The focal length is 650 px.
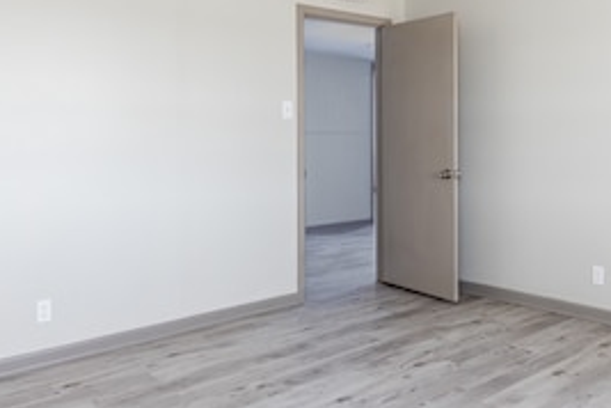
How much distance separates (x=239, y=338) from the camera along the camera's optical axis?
413 centimetres

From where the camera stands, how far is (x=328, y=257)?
670 centimetres

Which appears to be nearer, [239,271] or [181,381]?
[181,381]

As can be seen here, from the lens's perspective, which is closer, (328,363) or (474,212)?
(328,363)

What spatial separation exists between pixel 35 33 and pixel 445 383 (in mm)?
2846

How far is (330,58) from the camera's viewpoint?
28.9 feet

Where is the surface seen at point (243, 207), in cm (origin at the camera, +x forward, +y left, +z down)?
(452, 40, 1)

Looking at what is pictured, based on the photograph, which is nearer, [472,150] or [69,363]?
[69,363]

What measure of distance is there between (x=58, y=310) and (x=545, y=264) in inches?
122

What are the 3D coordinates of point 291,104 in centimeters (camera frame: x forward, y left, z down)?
(469, 8, -73)

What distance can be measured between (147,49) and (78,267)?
133 centimetres

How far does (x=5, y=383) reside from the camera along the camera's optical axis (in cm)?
358

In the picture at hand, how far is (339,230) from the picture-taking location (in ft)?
28.7

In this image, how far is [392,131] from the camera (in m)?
5.16

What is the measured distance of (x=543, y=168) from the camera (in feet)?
14.4

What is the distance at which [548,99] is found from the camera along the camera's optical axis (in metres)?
4.30

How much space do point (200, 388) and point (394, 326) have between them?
55.7 inches

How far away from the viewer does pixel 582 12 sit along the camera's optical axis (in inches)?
158

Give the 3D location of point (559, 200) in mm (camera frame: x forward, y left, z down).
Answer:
(4298, -1750, -27)

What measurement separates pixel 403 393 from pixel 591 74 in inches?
93.5

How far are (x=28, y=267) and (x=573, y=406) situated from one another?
287 centimetres
